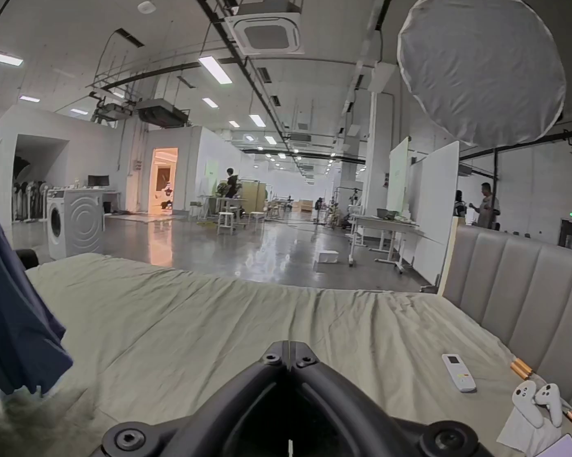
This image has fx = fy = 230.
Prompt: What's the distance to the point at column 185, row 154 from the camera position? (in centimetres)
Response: 675 cm or so.

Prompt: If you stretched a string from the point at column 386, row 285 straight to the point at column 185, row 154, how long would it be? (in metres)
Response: roughly 6.79 m

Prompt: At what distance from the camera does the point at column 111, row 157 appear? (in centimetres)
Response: Roughly 607 cm from the viewpoint.

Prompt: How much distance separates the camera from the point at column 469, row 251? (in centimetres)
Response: 76 cm.

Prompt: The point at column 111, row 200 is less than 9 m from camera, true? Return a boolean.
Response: true

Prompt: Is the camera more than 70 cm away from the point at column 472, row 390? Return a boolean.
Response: false

